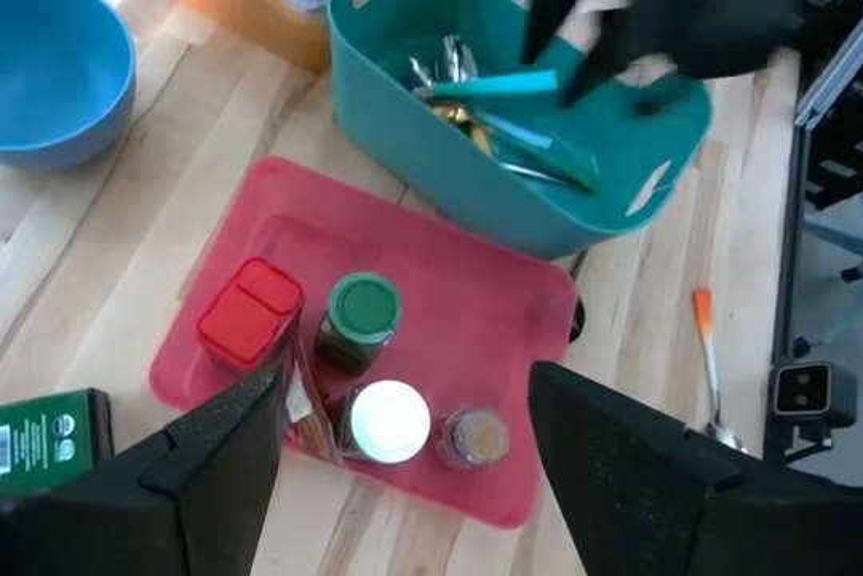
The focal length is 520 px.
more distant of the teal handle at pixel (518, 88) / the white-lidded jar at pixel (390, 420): teal handle
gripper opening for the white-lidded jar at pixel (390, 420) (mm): 48
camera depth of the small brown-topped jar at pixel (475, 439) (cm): 34
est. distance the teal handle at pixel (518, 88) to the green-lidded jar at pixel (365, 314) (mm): 284
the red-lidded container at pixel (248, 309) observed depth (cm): 32
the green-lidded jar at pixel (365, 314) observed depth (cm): 30
